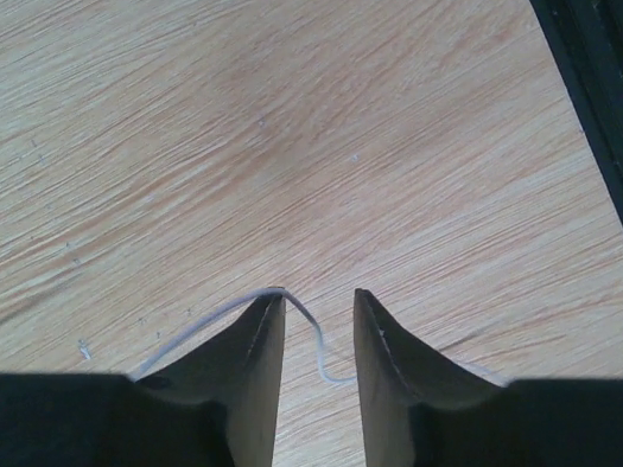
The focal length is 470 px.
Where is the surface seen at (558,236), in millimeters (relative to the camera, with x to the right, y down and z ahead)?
(111, 1, 203)

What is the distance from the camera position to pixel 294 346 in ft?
0.679

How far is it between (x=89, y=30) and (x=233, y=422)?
0.556 ft

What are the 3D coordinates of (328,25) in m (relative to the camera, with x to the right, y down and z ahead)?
(0.007, -0.082, 0.184)

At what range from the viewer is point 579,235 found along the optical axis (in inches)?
8.01

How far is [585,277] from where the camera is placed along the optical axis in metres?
0.207

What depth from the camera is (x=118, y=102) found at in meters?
0.186

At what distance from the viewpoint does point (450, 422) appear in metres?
0.038

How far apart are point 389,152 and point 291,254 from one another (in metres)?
0.060

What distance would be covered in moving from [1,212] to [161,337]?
0.081 metres

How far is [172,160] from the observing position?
0.626 feet

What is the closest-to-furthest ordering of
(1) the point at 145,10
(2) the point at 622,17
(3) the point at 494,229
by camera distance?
(1) the point at 145,10
(3) the point at 494,229
(2) the point at 622,17

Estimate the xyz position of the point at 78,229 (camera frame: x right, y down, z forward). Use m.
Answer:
(-0.095, -0.002, 0.194)

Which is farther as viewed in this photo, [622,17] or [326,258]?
[622,17]

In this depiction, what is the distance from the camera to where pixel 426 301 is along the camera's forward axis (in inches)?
8.11

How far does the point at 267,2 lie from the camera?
0.596 feet

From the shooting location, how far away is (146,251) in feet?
0.646

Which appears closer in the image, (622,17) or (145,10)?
(145,10)

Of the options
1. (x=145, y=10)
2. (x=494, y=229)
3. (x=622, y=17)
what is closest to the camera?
(x=145, y=10)

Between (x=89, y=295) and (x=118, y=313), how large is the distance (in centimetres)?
1.4

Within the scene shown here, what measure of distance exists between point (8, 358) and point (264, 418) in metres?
0.157

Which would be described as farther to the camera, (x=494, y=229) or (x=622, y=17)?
(x=622, y=17)

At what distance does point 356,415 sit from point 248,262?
8.8 cm
